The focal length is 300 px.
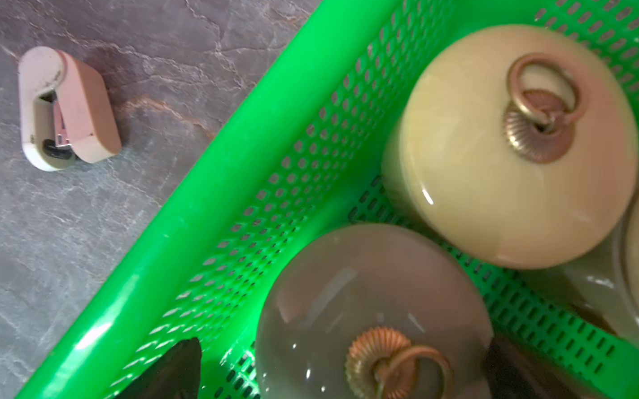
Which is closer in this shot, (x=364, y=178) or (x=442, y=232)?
(x=442, y=232)

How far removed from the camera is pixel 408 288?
9.7 cm

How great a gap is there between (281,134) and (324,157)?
42mm

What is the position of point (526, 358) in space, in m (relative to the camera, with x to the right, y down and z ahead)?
(0.055, 0.039, 0.078)

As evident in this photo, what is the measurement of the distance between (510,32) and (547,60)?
1.7cm

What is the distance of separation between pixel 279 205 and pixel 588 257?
4.91 inches

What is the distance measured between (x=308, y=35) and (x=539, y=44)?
80 millimetres

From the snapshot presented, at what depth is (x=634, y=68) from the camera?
151 millimetres

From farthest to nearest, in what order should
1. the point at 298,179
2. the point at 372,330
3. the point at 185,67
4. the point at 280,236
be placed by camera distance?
1. the point at 185,67
2. the point at 280,236
3. the point at 298,179
4. the point at 372,330

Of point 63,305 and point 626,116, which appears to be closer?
point 626,116

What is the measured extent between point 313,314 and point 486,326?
0.191 feet

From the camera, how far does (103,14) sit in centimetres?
21.6

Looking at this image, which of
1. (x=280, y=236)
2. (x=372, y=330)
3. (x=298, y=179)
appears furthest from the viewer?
(x=280, y=236)

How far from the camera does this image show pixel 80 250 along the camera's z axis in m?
0.210

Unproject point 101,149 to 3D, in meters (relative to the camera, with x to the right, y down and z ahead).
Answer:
(-0.137, -0.030, 0.199)

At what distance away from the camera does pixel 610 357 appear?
6.74 inches

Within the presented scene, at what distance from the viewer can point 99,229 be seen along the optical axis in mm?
209

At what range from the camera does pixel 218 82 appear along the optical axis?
206mm

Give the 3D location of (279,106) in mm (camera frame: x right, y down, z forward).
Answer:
(-14, -31, 106)

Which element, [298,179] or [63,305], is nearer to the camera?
[298,179]

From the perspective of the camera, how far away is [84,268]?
0.687ft

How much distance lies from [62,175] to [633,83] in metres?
0.356

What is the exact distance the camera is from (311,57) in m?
0.105
